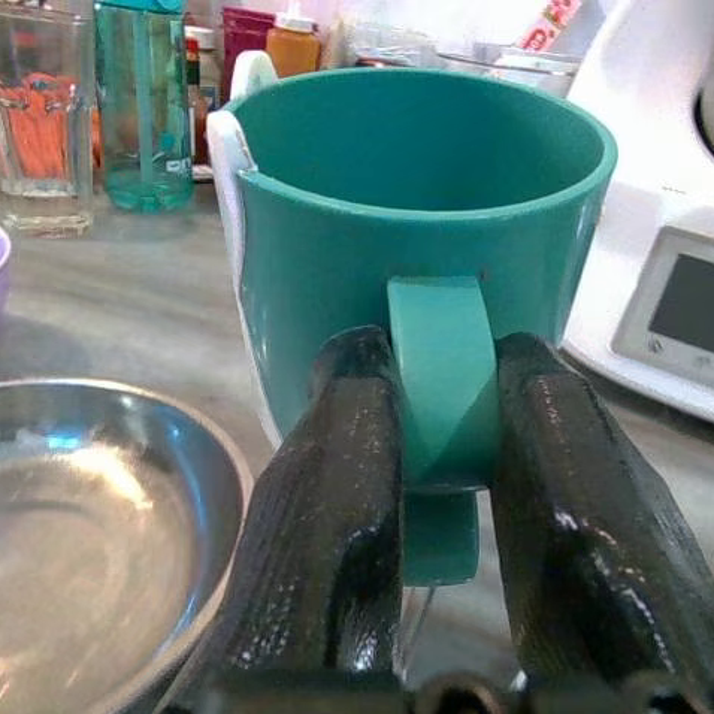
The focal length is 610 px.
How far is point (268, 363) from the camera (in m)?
0.13
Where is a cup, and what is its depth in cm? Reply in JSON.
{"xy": [24, 56], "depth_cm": 38.6}
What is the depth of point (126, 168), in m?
0.47
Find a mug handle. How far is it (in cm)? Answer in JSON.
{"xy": [442, 339], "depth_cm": 8.6}
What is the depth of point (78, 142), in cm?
41.9
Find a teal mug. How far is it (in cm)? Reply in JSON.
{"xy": [456, 247], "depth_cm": 9.1}
